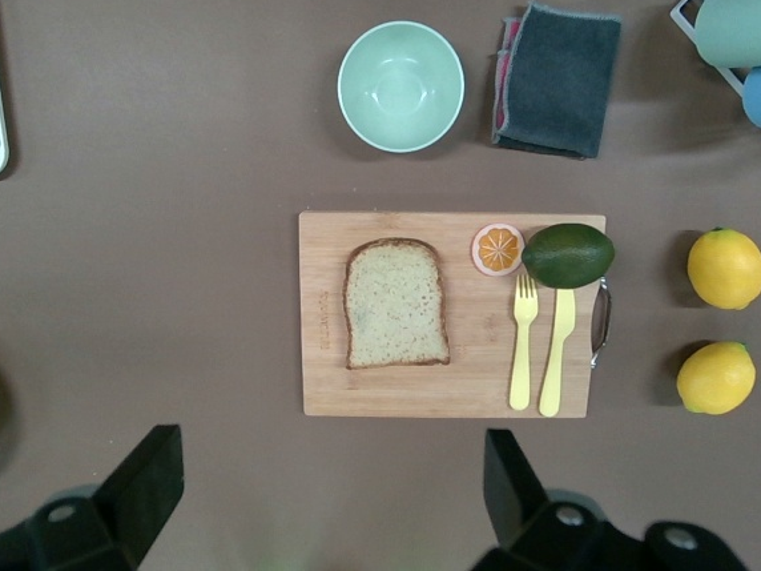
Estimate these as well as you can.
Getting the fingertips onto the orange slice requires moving 5.9 in to the right, 1.0 in up and 15.4 in forward.
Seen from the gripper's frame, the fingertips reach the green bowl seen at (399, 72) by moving 1.7 in to the right, 7.9 in up and 15.2 in forward.
